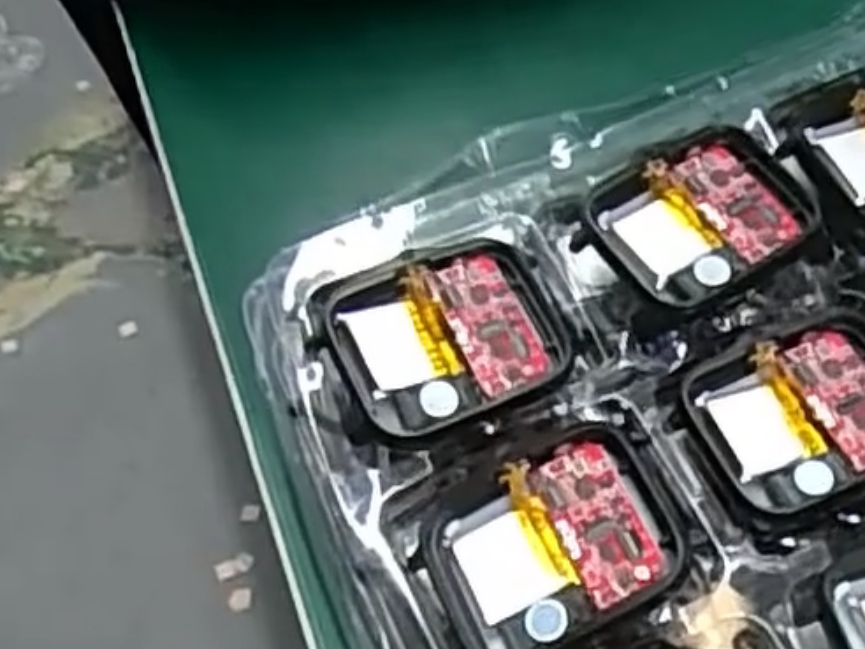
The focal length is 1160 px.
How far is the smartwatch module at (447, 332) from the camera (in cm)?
23.0
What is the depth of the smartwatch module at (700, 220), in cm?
24.4
